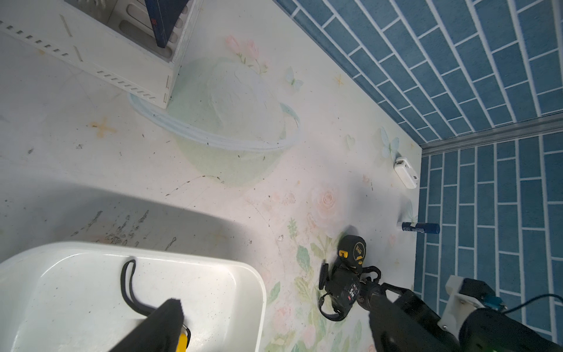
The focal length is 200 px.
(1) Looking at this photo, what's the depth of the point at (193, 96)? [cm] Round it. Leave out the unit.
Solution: 28
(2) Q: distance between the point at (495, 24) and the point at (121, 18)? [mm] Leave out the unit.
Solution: 615
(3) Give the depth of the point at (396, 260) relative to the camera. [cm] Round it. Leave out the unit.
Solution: 59
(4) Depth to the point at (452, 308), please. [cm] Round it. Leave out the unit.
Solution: 29
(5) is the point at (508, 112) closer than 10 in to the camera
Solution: no
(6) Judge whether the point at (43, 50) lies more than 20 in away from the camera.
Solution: no
